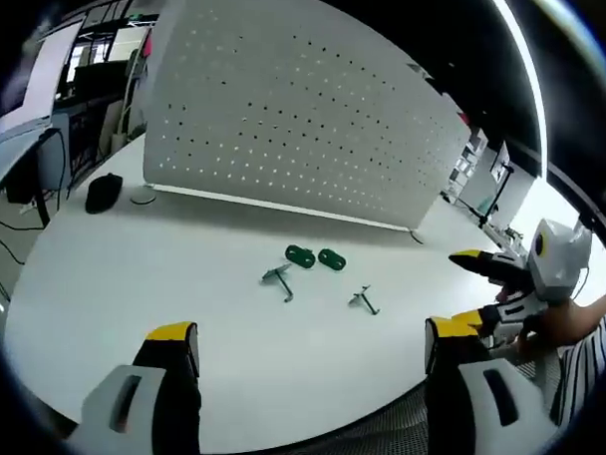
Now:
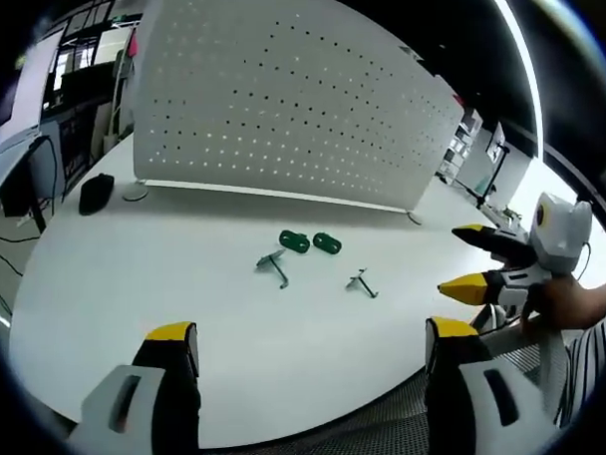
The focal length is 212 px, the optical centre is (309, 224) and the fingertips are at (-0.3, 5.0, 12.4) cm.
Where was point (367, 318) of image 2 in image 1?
[368, 334]
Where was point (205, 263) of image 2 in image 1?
[211, 273]
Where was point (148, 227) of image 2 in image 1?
[154, 232]
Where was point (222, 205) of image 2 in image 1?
[230, 215]
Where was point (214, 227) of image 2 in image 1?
[221, 237]
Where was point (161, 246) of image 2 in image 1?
[168, 253]
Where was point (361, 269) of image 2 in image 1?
[364, 286]
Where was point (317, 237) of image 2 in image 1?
[322, 253]
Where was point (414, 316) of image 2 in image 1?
[413, 334]
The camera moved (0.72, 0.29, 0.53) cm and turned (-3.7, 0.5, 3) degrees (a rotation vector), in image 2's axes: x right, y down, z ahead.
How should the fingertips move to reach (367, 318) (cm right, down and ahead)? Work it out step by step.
Same point in image 1: (368, 334)
Lens distortion: too large to triangulate
Depth by eye: about 24.3 cm
Right of the camera: about 7.3 cm
Down from the camera: about 12.0 cm
From the fingertips = (right, down, depth) - fingertips = (7.3, 12.0, 24.3) - (-0.3, 5.0, 12.4) = (7.6, 7.0, 11.9) cm
If I closed now, would that point be between the fingertips? no
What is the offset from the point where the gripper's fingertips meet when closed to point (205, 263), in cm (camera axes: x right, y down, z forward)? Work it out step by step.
Same point in image 1: (211, 273)
Lens distortion: small
Without the rotation = (211, 273) rotated by (3.7, -0.5, -3) degrees = (212, 264)
Parallax in x = 212 - 205 = 7 px, too small to triangulate
Depth by eye: about 22.8 cm
Right of the camera: about -12.4 cm
Down from the camera: about 4.7 cm
From the fingertips = (right, down, depth) - fingertips = (-12.4, 4.7, 22.8) - (-0.3, 5.0, 12.4) = (-12.1, -0.3, 10.4) cm
If I closed now, would that point be between the fingertips? no
